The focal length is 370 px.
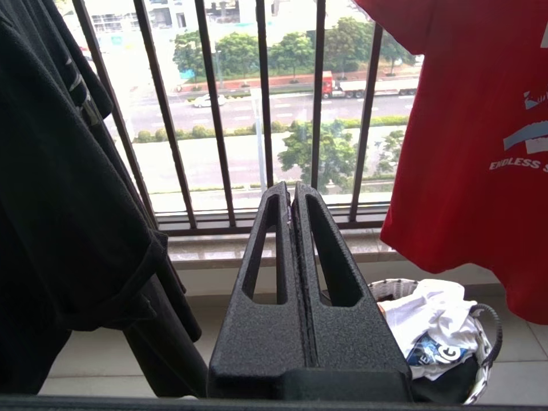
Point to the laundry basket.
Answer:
(486,343)

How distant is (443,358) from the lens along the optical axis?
0.818 m

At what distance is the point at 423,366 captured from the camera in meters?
0.810

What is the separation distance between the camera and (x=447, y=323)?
2.833ft

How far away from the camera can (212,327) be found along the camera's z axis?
1.345 metres

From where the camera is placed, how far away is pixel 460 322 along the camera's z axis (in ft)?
2.806
